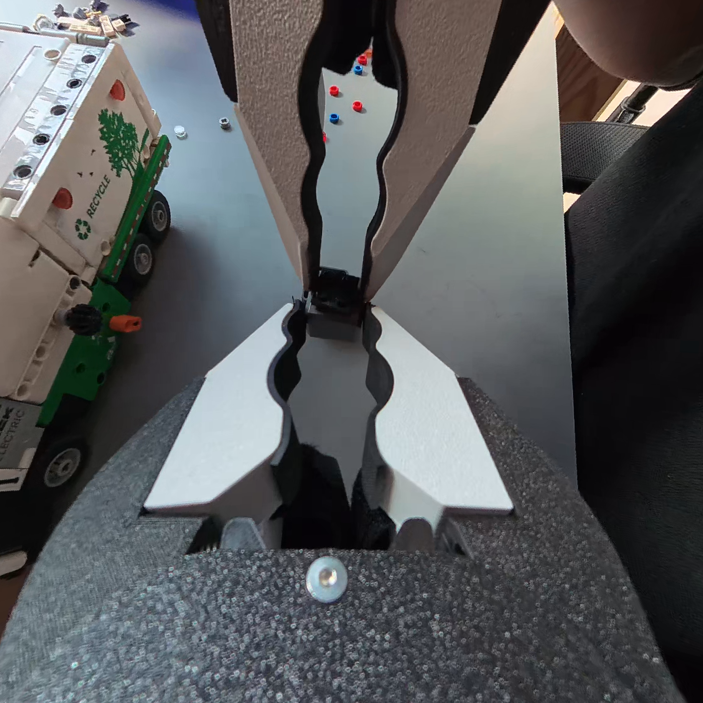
How far is point <243, 648> from me, looking through this camera in metres? Answer in JSON. Answer: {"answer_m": 0.043}
distance from camera to point <618, 528> in metres? Answer in JSON. Answer: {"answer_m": 0.167}
whether point <243, 198> is farther from the viewer than point <650, 469>
Answer in JSON. Answer: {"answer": true}
Estimate, in the real 3D scene, the distance from point <28, 173> to point <243, 648>. [metres] Answer in JSON. Answer: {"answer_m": 0.162}
Tell me whether point <28, 173> is closer to the camera than point <585, 301>. Answer in JSON. Answer: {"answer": true}
Say the depth of point <508, 374>. [metres] Answer in JSON. Answer: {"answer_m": 0.208}
Between point <585, 301> and point <508, 374>, what's the distance in metres? Answer in JSON. Answer: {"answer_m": 0.071}
How far apart are point <618, 528> and point <243, 198> in real space, point to point in metres? Answer in JSON. Answer: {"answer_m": 0.285}
